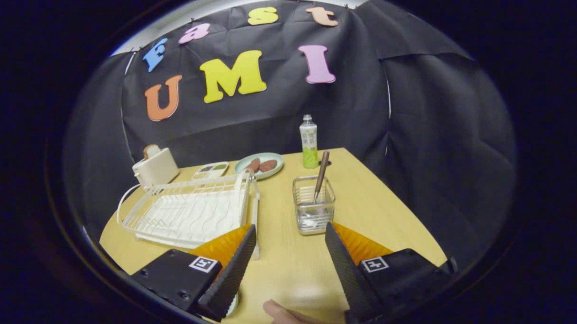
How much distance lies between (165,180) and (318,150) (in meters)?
0.803

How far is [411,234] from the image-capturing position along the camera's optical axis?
212mm

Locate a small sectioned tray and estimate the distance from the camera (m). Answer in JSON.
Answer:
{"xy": [212, 169], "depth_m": 0.641}

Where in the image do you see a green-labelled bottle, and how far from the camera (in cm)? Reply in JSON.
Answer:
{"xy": [309, 142], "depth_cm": 51.6}

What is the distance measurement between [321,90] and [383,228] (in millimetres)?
734

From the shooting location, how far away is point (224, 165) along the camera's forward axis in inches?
26.77

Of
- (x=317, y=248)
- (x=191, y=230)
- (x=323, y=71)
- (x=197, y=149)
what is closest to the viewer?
(x=317, y=248)

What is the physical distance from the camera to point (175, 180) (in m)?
0.559

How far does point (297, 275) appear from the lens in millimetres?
182

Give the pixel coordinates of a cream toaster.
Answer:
(155, 166)

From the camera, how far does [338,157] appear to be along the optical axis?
0.650m

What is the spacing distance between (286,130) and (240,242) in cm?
72.1

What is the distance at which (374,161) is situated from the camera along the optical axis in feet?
2.759

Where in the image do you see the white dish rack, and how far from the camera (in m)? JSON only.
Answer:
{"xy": [189, 209], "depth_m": 0.351}

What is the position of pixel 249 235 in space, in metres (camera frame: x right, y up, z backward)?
(-0.035, -0.074, -0.117)

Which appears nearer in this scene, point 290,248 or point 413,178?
point 290,248

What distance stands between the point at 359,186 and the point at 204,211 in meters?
0.459

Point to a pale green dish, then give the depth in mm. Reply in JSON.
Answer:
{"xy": [260, 165], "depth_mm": 600}

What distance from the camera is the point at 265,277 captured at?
17.7cm

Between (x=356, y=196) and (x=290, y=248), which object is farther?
(x=356, y=196)

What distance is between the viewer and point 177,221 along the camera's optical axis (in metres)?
0.298

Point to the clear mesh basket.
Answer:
(313, 211)

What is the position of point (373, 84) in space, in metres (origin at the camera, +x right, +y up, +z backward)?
(0.475, 0.511, -0.654)
